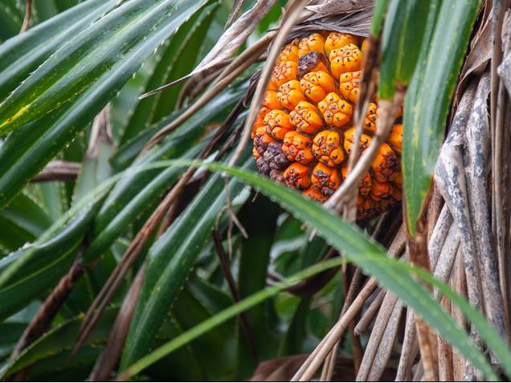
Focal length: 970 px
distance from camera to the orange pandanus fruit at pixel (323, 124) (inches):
39.3
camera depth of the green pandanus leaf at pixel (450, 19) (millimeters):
816
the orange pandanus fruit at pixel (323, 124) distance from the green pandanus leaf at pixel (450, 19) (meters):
0.229
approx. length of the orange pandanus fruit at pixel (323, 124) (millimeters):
194
